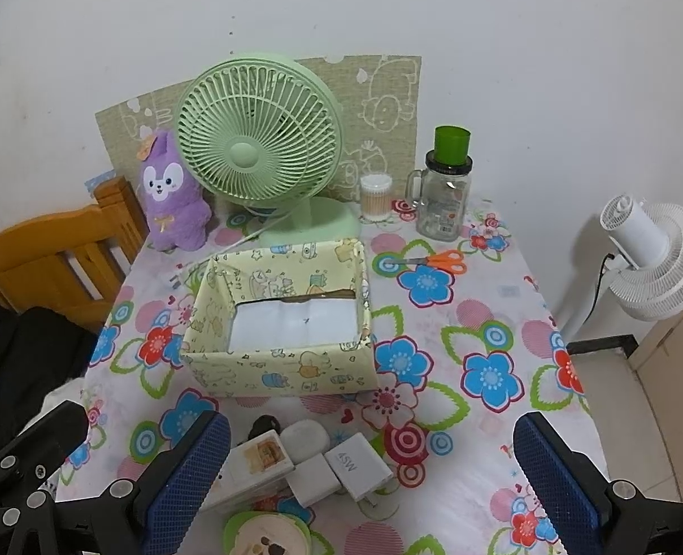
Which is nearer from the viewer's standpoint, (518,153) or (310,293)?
(310,293)

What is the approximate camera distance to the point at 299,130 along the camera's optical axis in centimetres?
35.7

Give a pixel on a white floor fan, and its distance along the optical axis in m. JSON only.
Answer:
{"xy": [655, 258], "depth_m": 0.500}

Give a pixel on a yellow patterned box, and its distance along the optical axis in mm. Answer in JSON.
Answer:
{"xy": [282, 370], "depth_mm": 331}

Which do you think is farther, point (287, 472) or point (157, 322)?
point (157, 322)

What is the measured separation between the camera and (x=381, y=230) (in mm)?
594

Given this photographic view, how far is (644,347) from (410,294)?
4.049ft

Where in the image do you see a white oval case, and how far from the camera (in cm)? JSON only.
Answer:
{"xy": [305, 438], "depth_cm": 32.8}

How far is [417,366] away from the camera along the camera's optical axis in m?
0.40

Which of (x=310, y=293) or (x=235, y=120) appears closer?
(x=235, y=120)

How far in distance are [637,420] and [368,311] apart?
135.6cm

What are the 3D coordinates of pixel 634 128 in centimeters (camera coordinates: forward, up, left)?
(50.8, 35.6, -62.2)

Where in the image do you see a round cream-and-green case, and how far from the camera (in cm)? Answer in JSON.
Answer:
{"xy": [268, 551], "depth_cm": 24.4}

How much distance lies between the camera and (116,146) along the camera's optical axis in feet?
1.79

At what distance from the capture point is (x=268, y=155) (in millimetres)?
373

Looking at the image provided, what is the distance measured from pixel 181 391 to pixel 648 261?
871mm

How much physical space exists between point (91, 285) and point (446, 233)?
0.89 m

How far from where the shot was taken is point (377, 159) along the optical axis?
0.62 metres

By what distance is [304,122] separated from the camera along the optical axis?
0.35 meters

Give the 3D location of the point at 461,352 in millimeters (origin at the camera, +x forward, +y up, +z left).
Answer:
(408, -92, -149)

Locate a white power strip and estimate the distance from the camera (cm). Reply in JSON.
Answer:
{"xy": [254, 466], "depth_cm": 28.1}

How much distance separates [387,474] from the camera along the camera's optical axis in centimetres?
28.7
